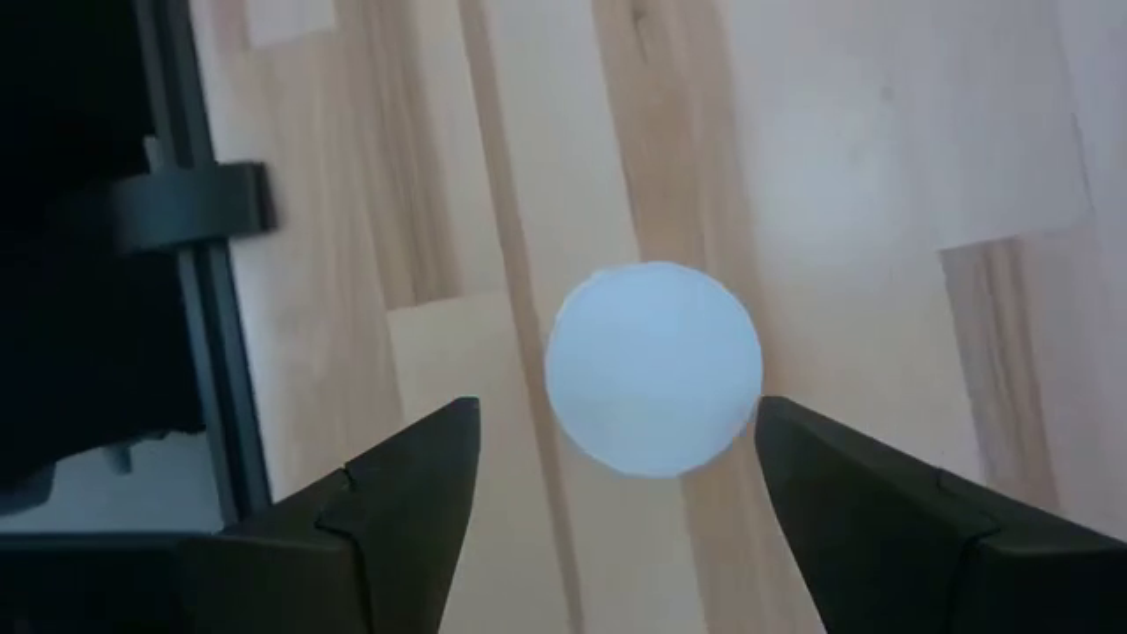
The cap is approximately 2 in in width.
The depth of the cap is 5 in.
